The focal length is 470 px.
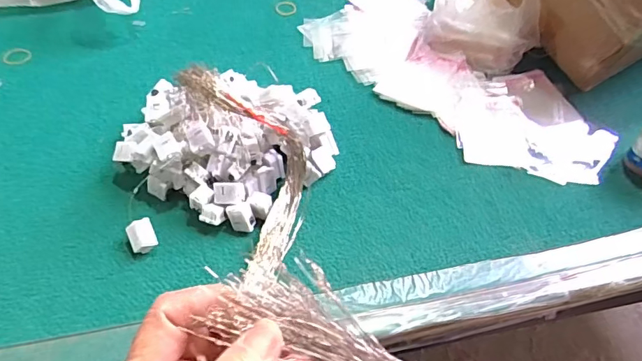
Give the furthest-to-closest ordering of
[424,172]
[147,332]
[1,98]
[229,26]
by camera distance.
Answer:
[229,26] → [1,98] → [424,172] → [147,332]

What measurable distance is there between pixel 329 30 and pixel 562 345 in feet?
2.595

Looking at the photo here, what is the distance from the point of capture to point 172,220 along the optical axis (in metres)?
0.445

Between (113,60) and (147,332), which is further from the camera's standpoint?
(113,60)

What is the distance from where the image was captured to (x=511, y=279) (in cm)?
40.9

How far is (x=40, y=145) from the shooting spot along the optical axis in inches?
19.98

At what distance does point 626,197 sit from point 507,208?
0.429 ft

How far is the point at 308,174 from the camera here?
1.480 feet

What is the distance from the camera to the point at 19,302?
392mm

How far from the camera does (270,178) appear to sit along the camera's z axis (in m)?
0.457

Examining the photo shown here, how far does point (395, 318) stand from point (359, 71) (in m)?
0.321

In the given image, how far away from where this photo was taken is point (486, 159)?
500mm

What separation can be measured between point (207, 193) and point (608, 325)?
37.86 inches

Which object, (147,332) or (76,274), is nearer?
(147,332)

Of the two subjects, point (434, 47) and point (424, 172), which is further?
point (434, 47)

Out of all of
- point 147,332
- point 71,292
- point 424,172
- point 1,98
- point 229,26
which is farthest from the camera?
point 229,26

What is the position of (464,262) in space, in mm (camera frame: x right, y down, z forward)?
(131, 75, 424)

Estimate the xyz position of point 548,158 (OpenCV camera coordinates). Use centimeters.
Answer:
(24.6, -2.4, 50.4)

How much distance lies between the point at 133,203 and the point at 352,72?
0.301 m

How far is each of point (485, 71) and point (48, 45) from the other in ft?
1.838

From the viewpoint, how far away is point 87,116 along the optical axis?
1.768ft

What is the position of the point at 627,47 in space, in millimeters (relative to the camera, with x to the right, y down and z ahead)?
(324, -141, 492)

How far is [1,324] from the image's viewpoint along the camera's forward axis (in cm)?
38.1
